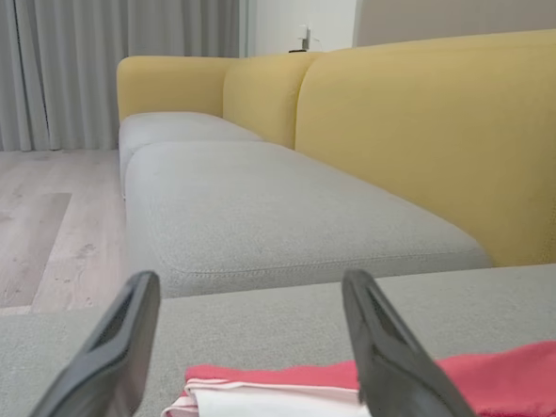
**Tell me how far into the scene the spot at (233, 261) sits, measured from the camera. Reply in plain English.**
From the viewpoint of this photo, the spot at (233, 261) is 623 millimetres away.

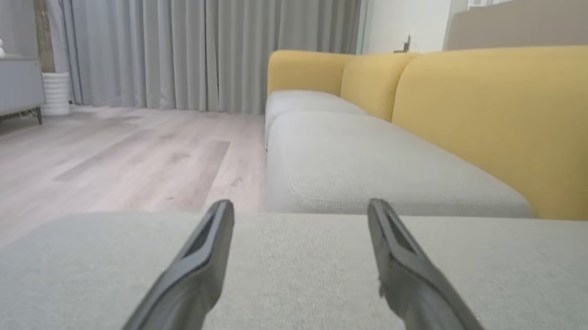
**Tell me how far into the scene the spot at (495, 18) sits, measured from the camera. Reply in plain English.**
From the viewpoint of this photo, the spot at (495, 18) is 1435 millimetres away.

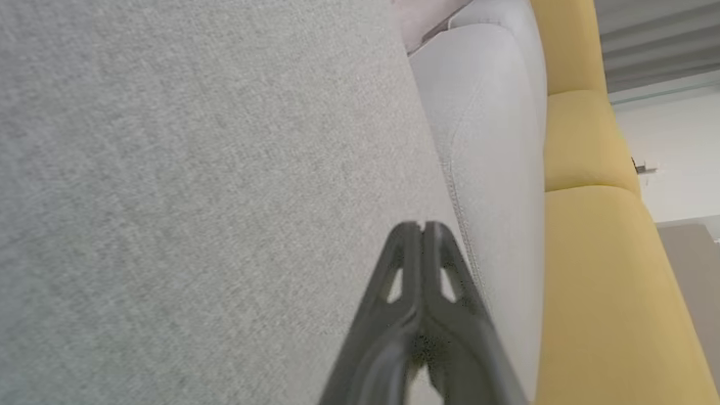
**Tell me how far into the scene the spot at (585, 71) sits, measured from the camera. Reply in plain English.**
From the viewpoint of this photo, the spot at (585, 71) is 2603 millimetres away.

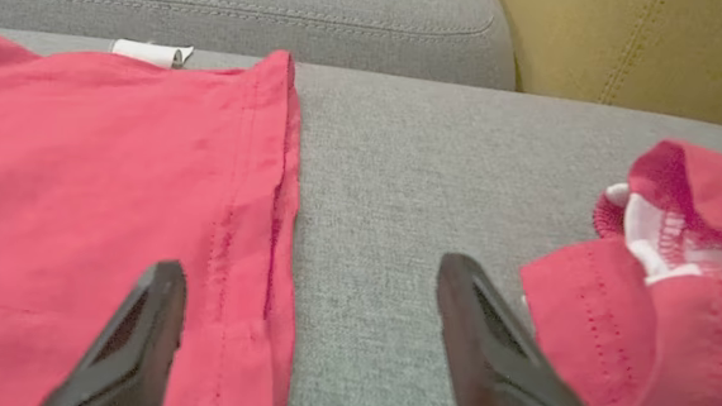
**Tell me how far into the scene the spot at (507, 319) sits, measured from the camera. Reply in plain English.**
From the viewpoint of this photo, the spot at (507, 319) is 93 millimetres away.

